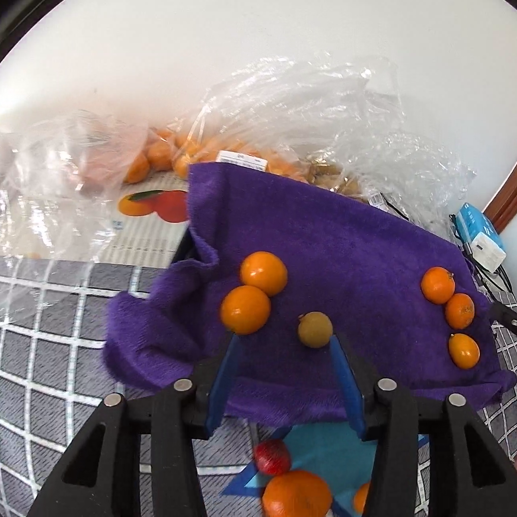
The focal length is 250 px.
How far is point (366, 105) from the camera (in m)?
0.266
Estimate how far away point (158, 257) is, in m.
0.187
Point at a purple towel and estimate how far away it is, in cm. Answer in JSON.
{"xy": [329, 246], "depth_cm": 24.6}
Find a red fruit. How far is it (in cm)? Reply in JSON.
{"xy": [272, 456], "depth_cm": 11.0}
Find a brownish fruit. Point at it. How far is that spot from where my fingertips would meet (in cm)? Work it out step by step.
Where the fingertips would meet: pixel (283, 339), depth ≈ 13.1 cm
Brownish fruit: pixel (315, 329), depth ≈ 16.3 cm
Forward = object depth − fingertip depth = 16.3 − 13.1 = 3.2 cm
Right of the fingertips ≈ 2.1 cm
Down from the fingertips ≈ 0.1 cm
Total distance = √(forward² + right² + down²) = √(3.2² + 2.1² + 0.1²) = 3.8 cm
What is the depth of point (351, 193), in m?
0.274
